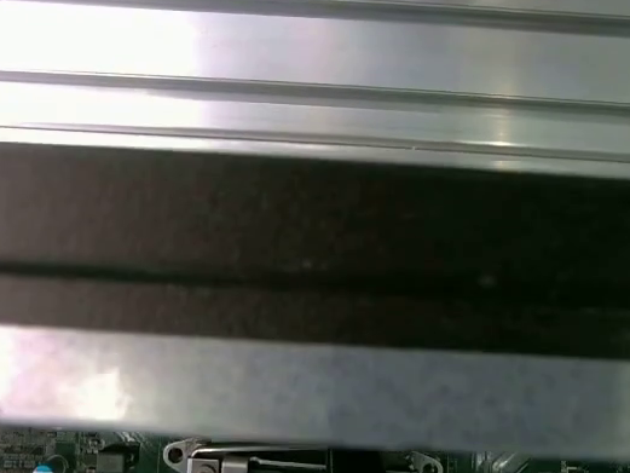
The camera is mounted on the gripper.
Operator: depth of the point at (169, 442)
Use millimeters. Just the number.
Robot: 174
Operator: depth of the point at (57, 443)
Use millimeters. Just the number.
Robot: 174
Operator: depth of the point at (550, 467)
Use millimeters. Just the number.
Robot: 171
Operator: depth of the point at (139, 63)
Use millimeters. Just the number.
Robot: 219
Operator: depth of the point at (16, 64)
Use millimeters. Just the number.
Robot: 220
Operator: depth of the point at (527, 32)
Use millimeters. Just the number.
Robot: 217
